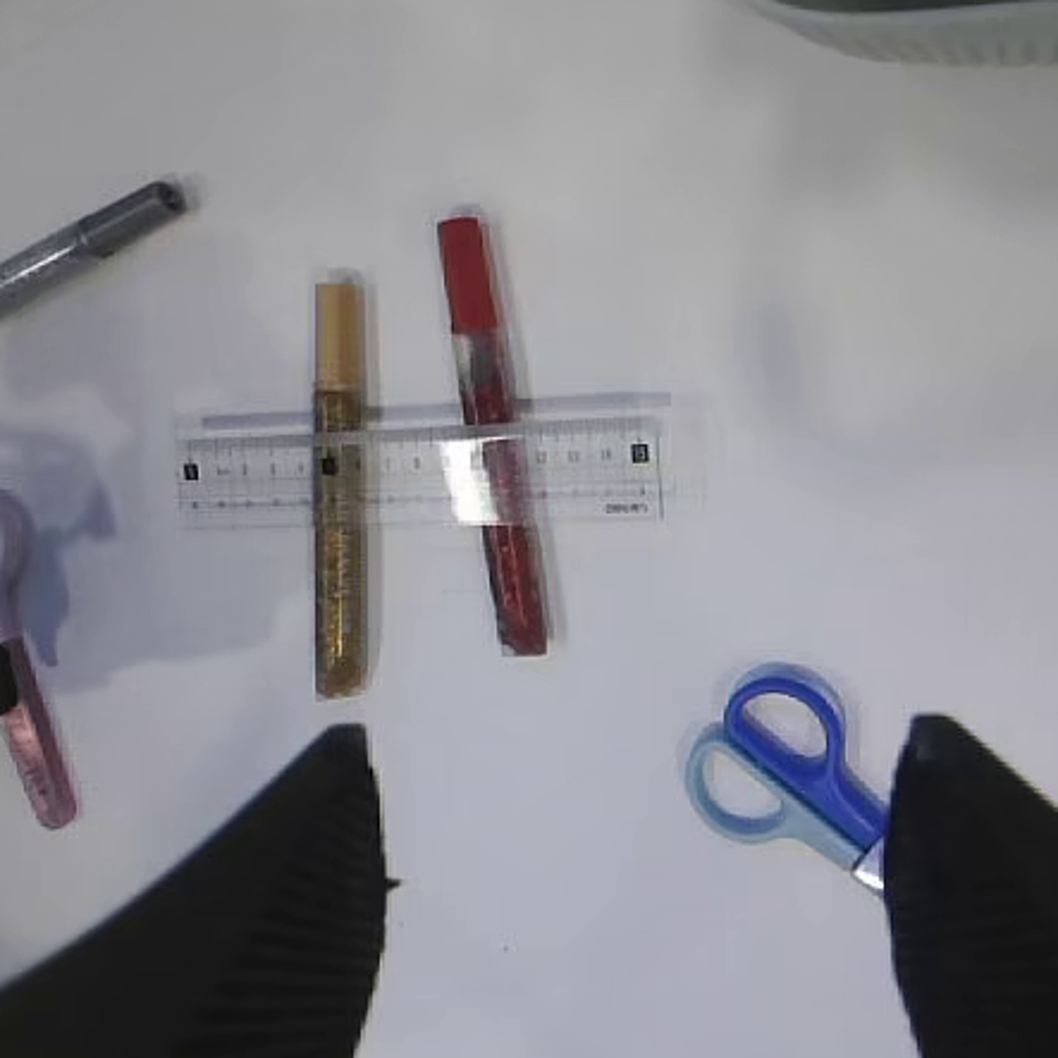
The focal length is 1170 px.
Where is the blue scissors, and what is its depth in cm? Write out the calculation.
Position in the image: (827, 813)
Endpoints: (780, 837), (833, 693)
Apparent size = √((833 - 780)² + (837 - 693)²) = 153 px
Physical size ≈ 4.5 cm
Distance = focal length · physical size / apparent size = 1170 · 4.5 / 153 = 34.4 cm
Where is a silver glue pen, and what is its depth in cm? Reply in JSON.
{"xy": [56, 259], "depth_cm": 38.7}
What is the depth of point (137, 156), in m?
0.39
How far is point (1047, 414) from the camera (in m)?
0.30
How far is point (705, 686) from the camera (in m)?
0.34
